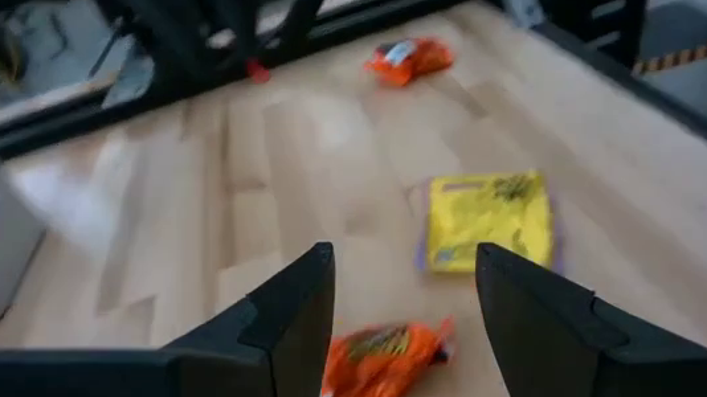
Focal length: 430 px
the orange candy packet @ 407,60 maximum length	72 millimetres
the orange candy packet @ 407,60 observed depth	390 millimetres
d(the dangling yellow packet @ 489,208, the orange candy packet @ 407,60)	189 millimetres
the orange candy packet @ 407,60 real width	37 millimetres
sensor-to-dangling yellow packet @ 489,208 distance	255 millimetres
